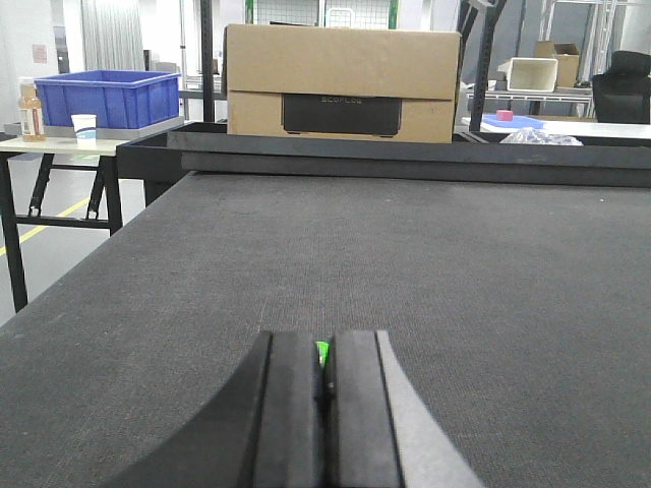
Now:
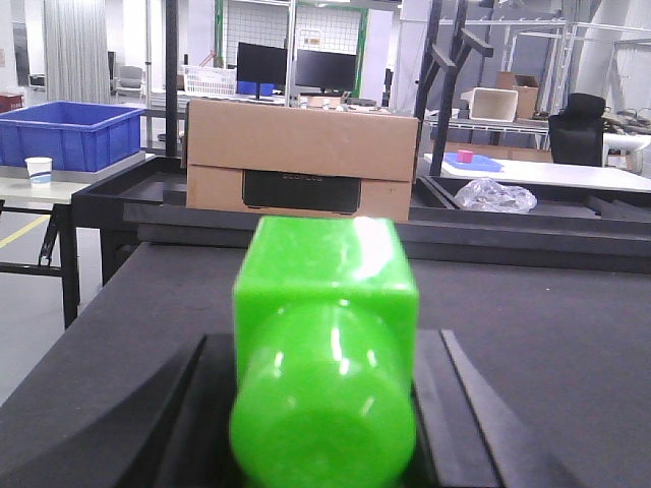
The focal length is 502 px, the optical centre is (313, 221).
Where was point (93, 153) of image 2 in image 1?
[134, 110]
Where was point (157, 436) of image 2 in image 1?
on the gripper
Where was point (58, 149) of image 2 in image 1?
[101, 108]
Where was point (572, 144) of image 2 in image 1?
[617, 108]
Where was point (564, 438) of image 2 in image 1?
[629, 298]
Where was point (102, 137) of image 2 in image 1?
[142, 96]
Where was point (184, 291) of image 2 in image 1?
[229, 202]
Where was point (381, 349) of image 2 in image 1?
out of view
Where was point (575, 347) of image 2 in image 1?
[635, 238]
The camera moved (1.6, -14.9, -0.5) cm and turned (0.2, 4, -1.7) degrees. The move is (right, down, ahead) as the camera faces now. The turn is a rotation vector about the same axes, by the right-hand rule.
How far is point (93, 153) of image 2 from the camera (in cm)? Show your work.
Same point in image 1: (134, 110)
Lens distortion: small
Corrected for the turn = (134, 110) rotated by (-0.2, -4, 1.7) degrees = (97, 103)
Parallax in y = 103 - 153 = -50 px
Pixels from centre = 103 - 221 = -118 px
Depth = (focal length * move down - pixels from centre * move ahead) / parallax = (502 * (-14.9) - (-118) * (-0.5)) / (-50) = (-7479.8 - 59) / (-50) = -7538.8 / (-50) = 150.8 cm
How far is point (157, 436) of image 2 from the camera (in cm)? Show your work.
Same point in image 1: it moves with the camera, so can't triangulate
Depth ~ 7.7 cm
